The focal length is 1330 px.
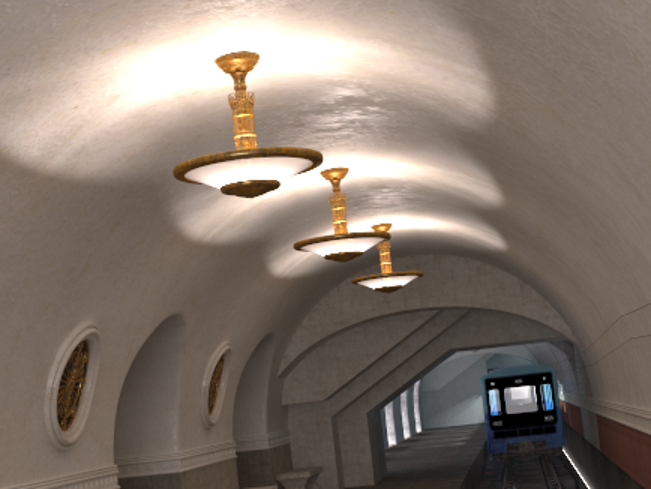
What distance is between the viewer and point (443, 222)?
18.1 metres

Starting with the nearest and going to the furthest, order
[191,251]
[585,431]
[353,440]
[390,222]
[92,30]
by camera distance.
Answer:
1. [92,30]
2. [191,251]
3. [390,222]
4. [353,440]
5. [585,431]

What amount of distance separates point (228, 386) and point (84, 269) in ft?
26.4

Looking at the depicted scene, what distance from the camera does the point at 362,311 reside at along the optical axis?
23165mm

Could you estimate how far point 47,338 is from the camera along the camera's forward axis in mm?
11647

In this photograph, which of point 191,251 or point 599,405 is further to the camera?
point 599,405

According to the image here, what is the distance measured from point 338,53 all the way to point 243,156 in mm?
1059

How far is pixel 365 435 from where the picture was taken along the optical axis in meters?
25.4

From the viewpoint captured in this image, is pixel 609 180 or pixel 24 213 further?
pixel 24 213

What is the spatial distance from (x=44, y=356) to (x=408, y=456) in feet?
79.9

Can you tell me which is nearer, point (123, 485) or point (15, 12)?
point (15, 12)

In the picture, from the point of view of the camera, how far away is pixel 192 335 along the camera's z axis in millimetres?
16535

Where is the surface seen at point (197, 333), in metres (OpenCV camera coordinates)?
(-1.62, 1.13, 16.73)

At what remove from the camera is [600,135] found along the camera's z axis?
7635 mm

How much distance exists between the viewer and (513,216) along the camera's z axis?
1453cm

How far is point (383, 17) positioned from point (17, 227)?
11.7 feet

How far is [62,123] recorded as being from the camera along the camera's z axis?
29.4 feet

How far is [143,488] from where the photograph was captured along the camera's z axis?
1673 cm

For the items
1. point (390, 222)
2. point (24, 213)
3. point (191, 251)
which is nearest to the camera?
point (24, 213)

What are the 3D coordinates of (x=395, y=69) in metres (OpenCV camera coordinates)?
(0.48, -1.19, 9.11)

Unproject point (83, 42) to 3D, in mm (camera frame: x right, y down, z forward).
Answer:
(-1433, -1192, 7876)

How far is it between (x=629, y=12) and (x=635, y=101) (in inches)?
44.7

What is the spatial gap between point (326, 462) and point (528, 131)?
639 inches
